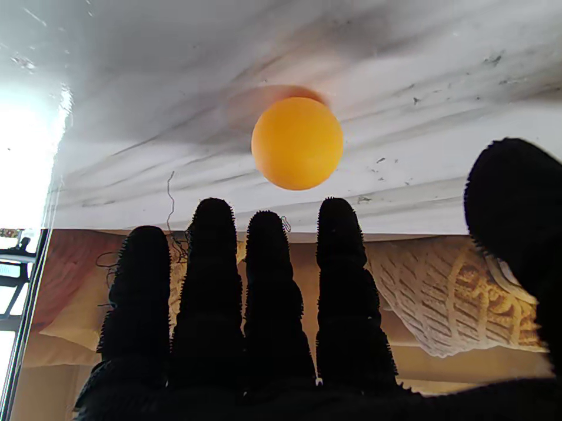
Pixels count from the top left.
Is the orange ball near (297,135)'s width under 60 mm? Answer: yes
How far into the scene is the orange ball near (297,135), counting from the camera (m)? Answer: 0.124 m, roughly.
